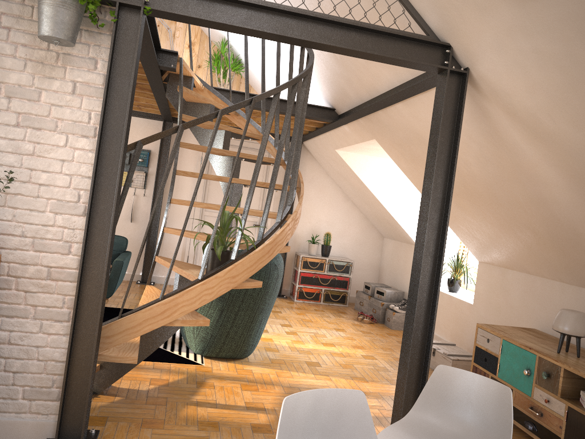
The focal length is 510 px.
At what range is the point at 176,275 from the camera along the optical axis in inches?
138

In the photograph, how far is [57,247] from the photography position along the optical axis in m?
2.70

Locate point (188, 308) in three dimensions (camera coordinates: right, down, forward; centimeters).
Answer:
(-61, 66, 300)

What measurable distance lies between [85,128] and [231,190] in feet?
5.25

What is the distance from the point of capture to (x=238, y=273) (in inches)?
125

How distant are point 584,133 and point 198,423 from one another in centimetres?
278

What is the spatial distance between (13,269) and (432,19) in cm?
272

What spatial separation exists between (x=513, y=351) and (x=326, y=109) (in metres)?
2.99

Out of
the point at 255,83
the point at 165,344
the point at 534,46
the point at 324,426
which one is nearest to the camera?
the point at 324,426

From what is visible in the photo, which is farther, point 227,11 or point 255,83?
point 255,83

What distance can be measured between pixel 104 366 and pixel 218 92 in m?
2.78

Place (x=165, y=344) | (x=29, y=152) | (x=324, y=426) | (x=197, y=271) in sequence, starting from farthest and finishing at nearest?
(x=165, y=344) → (x=197, y=271) → (x=29, y=152) → (x=324, y=426)

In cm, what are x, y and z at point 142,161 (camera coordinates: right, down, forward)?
(-216, -52, 728)

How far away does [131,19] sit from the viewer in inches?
107

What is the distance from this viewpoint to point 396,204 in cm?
678

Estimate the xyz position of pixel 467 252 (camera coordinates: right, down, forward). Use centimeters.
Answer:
(232, 73, 672)

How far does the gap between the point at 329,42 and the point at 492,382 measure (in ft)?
6.48

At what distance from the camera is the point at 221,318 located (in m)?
4.28

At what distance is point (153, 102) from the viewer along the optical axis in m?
6.09

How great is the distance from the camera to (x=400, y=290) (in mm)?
7042

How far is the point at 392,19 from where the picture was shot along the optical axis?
332 centimetres

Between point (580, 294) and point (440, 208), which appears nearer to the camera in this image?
point (440, 208)

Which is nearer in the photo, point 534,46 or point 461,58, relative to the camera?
point 534,46
